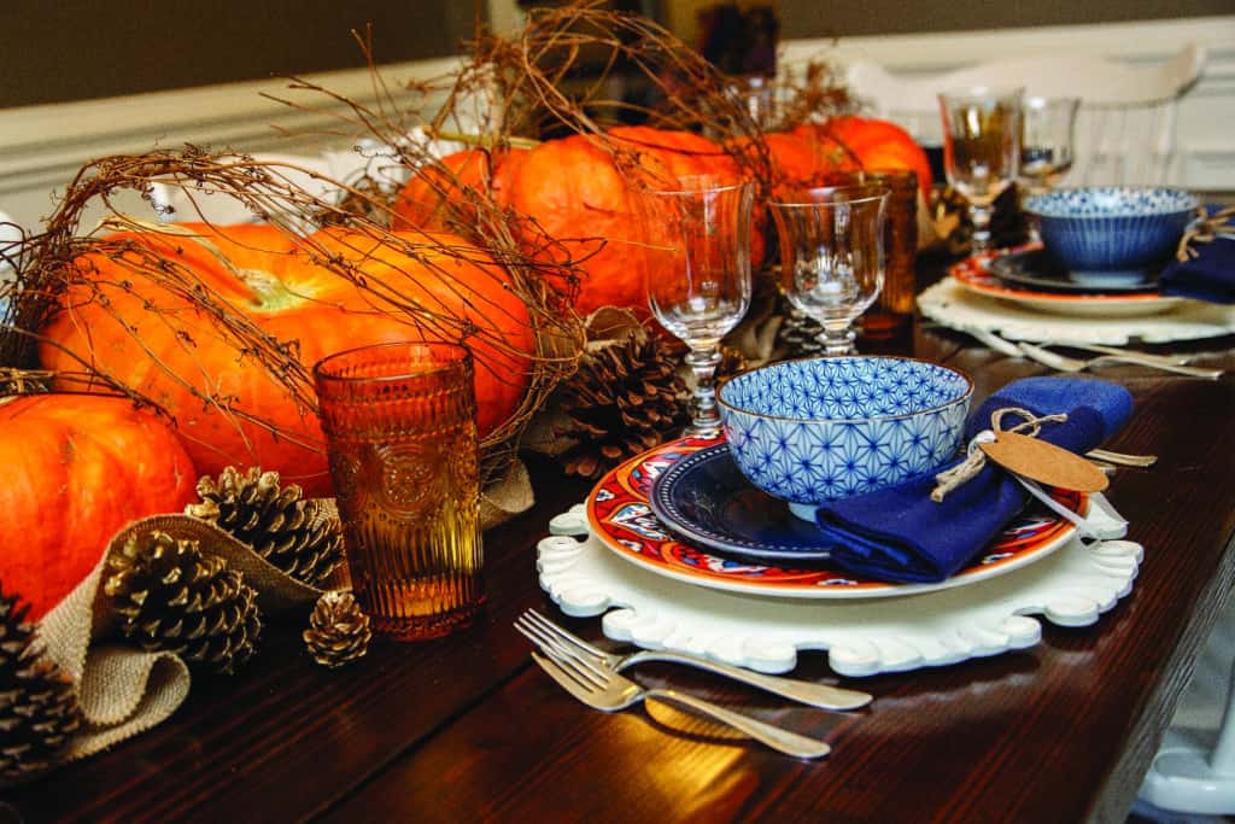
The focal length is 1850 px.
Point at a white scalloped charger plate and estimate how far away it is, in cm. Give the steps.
Position in the image: (832, 624)
Opposite edges: (542, 584), (1114, 605)
Span in the image = sqrt((1114 - 542)^2 + (605 - 584)^2) = 572 px
Physical span: about 31.6 cm
Depth = focal length * physical span / span in the image = 1850 * 31.6 / 572 = 102.2 cm
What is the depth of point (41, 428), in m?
1.056
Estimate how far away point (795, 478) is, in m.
1.089
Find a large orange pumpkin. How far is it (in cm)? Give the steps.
Position in the image: (286, 317)
Opposite edges: (45, 344), (526, 321)
Span in the image = sqrt((526 - 45)^2 + (344 - 321)^2) = 482 px
Physical span: about 31.9 cm
Depth = focal length * physical span / span in the image = 1850 * 31.9 / 482 = 122.4 cm
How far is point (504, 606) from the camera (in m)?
1.096
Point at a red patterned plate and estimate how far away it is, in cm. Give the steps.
Position in the image: (780, 582)
Opposite edges: (587, 519), (1063, 545)
Span in the image = sqrt((1063 - 587)^2 + (545 - 519)^2) = 477 px
Physical span: about 26.9 cm
Depth = focal length * physical span / span in the image = 1850 * 26.9 / 477 = 104.3 cm
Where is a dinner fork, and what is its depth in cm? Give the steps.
Position in the image: (619, 664)
Opposite edges: (515, 626), (868, 703)
Span in the image = sqrt((868 - 515)^2 + (703 - 626)^2) = 361 px
Physical span: about 19.3 cm
Depth = focal length * physical span / span in the image = 1850 * 19.3 / 361 = 98.9 cm
